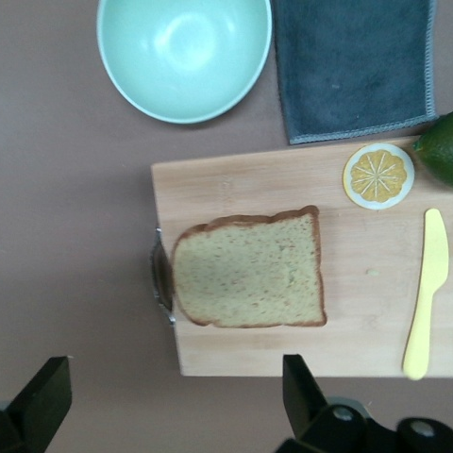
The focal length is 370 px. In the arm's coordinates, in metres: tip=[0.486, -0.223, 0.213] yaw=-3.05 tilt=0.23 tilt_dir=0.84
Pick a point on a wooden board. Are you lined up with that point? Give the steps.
Wooden board: at (372, 247)
Going straight down, the gripper lands at: (221, 239)
Error right in the image ≈ 0.138 m
Error up in the image ≈ -0.008 m
Image right, in the arm's axes = (cos(yaw), sin(yaw)) = (cos(-3.05), sin(-3.05)) = (-0.996, -0.091)
Image up, in the arm's axes = (-sin(yaw), cos(yaw)) = (0.091, -0.996)
Move = error right × image right + error up × image up = 0.138 × (-0.996, -0.091) + (-0.008) × (0.091, -0.996) = (-0.138, -0.005) m
Goal = tip + move = (0.486, -0.223) + (-0.138, -0.005) = (0.348, -0.228) m
Length of the move = √((-0.138)² + (-0.005)²) = 0.138 m
Lined up (within 0.02 m)? 0.138 ≥ 0.02, so no
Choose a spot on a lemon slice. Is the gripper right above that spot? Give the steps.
Lemon slice: at (378, 172)
Going straight down, the gripper lands at: (221, 239)
Error right in the image ≈ 0.134 m
Error up in the image ≈ 0.063 m
Image right, in the arm's axes = (cos(yaw), sin(yaw)) = (cos(-3.05), sin(-3.05)) = (-0.996, -0.091)
Image up, in the arm's axes = (-sin(yaw), cos(yaw)) = (0.091, -0.996)
Move = error right × image right + error up × image up = 0.134 × (-0.996, -0.091) + 0.063 × (0.091, -0.996) = (-0.128, -0.075) m
Goal = tip + move = (0.486, -0.223) + (-0.128, -0.075) = (0.358, -0.298) m
Length of the move = √((-0.128)² + (-0.075)²) = 0.148 m
Lined up (within 0.02 m)? 0.148 ≥ 0.02, so no
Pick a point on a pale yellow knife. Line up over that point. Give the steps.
Pale yellow knife: at (435, 261)
Going straight down, the gripper lands at: (221, 239)
Error right in the image ≈ 0.193 m
Error up in the image ≈ -0.018 m
Image right, in the arm's axes = (cos(yaw), sin(yaw)) = (cos(-3.05), sin(-3.05)) = (-0.996, -0.091)
Image up, in the arm's axes = (-sin(yaw), cos(yaw)) = (0.091, -0.996)
Move = error right × image right + error up × image up = 0.193 × (-0.996, -0.091) + (-0.018) × (0.091, -0.996) = (-0.194, 0.000) m
Goal = tip + move = (0.486, -0.223) + (-0.194, 0.000) = (0.292, -0.223) m
Length of the move = √((-0.194)² + 0.000²) = 0.194 m
Lined up already (within 0.02 m)? 0.194 ≥ 0.02, so no
